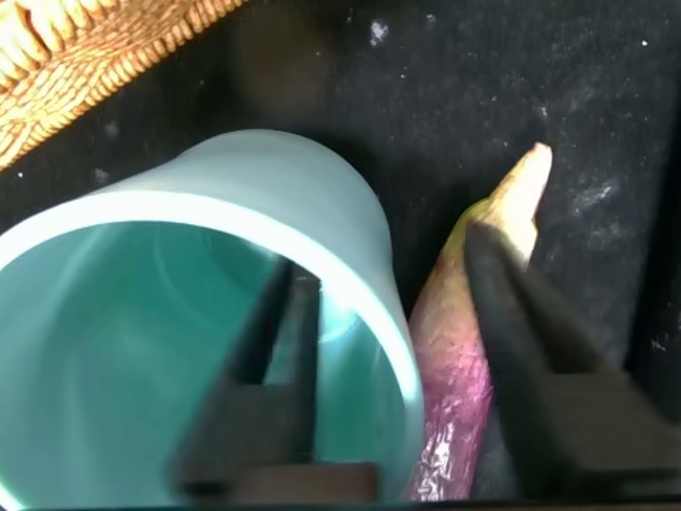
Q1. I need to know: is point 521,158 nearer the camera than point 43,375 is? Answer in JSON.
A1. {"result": false}

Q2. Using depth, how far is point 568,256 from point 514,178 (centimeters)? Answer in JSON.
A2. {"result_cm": 4.2}

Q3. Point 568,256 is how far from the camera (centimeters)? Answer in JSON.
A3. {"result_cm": 16.1}

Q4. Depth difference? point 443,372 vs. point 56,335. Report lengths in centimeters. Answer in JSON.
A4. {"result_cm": 4.9}

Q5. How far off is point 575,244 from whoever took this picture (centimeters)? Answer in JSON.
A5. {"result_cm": 15.9}

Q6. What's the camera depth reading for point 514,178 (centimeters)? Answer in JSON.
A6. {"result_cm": 14.0}

